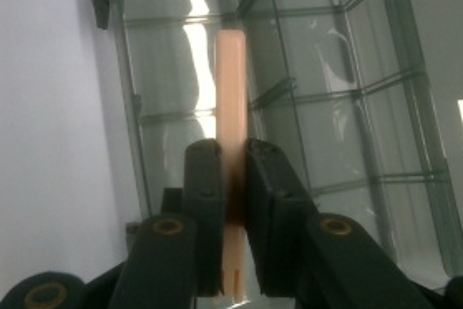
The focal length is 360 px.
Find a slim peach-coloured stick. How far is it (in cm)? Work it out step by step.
Location: (229, 57)
Endpoints: (231, 30), (231, 294)
Apparent span = 294 - 30 = 264 px
Physical span ~ 6.6 cm
Depth = focal length * physical span / apparent span = 360 * 6.6 / 264 = 9.0 cm
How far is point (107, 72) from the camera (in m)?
0.172
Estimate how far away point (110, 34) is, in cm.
17.5
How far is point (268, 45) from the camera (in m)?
0.165
